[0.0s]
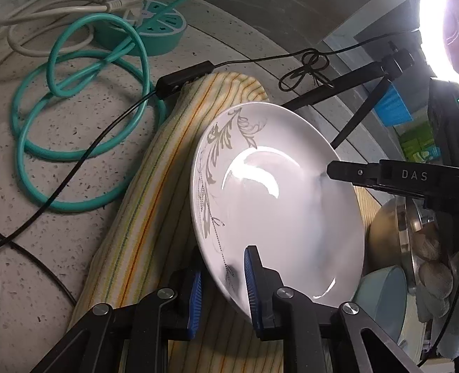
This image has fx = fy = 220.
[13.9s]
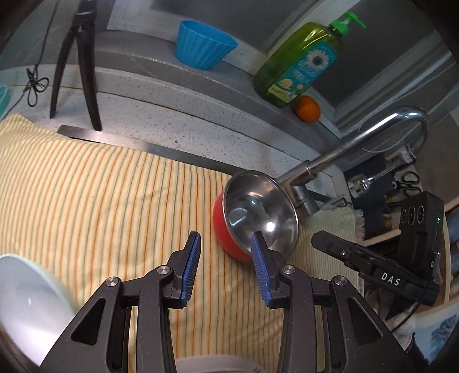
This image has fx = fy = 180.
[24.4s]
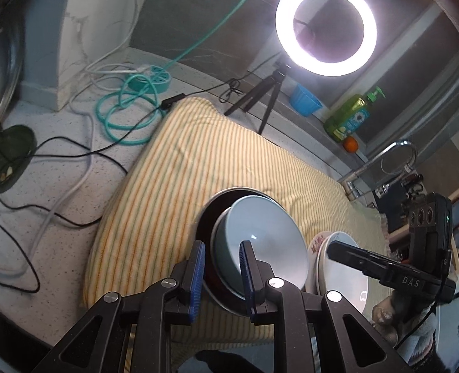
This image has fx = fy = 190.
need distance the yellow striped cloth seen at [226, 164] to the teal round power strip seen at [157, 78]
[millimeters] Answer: Roughly 290 mm.
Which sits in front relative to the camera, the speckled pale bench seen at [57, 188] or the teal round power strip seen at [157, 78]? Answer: The speckled pale bench.
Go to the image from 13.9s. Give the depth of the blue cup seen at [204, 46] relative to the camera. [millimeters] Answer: Roughly 205 mm.
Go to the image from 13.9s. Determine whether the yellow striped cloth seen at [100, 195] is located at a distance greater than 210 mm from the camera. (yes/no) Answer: No.
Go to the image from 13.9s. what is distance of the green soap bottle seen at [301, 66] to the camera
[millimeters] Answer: Roughly 239 mm.
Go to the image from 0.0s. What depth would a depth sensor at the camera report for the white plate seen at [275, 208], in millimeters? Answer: Roughly 168 mm.
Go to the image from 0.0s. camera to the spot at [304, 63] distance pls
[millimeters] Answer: Roughly 221 mm.
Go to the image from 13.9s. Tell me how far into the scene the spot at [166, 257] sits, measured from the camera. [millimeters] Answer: Roughly 170 mm.
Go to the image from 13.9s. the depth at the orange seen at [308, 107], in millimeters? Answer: Roughly 349 mm.
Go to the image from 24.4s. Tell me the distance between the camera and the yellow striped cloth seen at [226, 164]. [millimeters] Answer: Roughly 336 mm.
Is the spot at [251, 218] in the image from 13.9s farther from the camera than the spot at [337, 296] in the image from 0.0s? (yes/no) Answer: Yes.
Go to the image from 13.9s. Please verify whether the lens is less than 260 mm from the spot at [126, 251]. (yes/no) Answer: Yes.
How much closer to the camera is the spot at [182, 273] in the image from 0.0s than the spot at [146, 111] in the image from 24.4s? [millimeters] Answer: 266 mm.
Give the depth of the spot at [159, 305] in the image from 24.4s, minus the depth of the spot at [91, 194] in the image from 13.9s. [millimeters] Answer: -91 mm.
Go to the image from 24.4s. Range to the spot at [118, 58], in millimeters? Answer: Roughly 378 mm.
